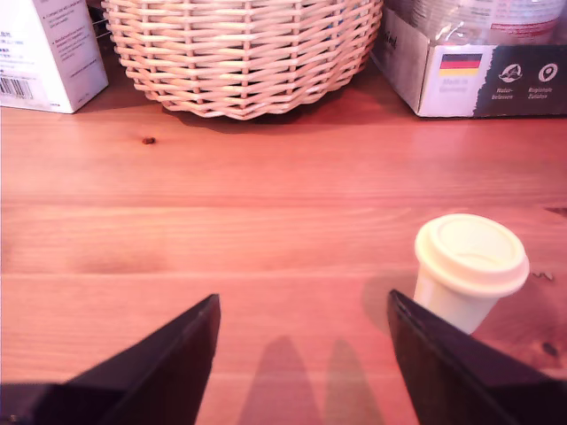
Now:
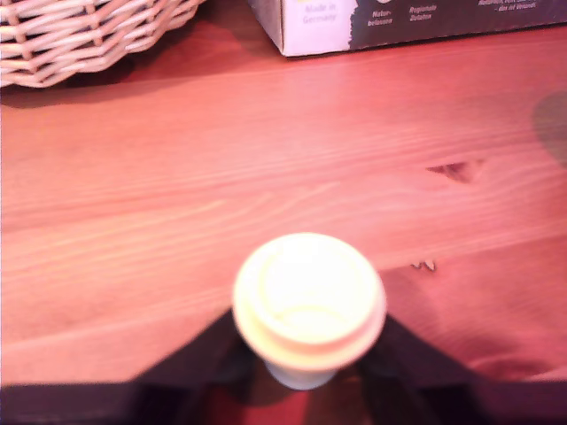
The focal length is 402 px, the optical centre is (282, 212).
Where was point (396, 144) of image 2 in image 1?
[516, 188]
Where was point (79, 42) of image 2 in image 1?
[277, 91]
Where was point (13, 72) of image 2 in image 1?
[231, 106]
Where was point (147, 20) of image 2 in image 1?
[321, 81]
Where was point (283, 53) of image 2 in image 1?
[417, 114]
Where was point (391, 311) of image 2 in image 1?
[516, 301]
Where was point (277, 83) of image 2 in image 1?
[412, 135]
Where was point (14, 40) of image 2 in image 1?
[240, 84]
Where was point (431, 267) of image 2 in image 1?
[550, 278]
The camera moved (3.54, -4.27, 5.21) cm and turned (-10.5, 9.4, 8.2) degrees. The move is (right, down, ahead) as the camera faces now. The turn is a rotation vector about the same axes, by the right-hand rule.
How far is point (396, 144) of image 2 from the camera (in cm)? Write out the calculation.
Same point in image 1: (516, 188)
Lens distortion: small
With the camera's turn undone = (516, 188) rotated by (10.5, -9.4, -8.2) degrees = (430, 90)
Shift in y = 90 − 144 = -54 px
Pixels from centre = 90 − 212 = -122 px
Depth = (focal length × move down − pixels from centre × move ahead) ÷ shift = (402 × (-4.27) − (-122) × 5.21) ÷ (-54) = (-1716.54 − (-635.62)) ÷ (-54) = -1080.92 ÷ (-54) = 20.0 cm
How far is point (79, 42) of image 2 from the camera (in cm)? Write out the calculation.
Same point in image 1: (277, 91)
Lens distortion: small
With the camera's turn undone = (277, 91) rotated by (10.5, -9.4, -8.2) degrees = (183, 9)
Shift in x = 183 − 79 = 104 px
Pixels from centre = 183 − 282 = -99 px
Depth = (focal length × move right − pixels from centre × move ahead) ÷ shift = (402 × 3.54 − (-99) × 5.21) ÷ 104 = (1423.08 − (-515.79)) ÷ 104 = 1938.87 ÷ 104 = 18.6 cm
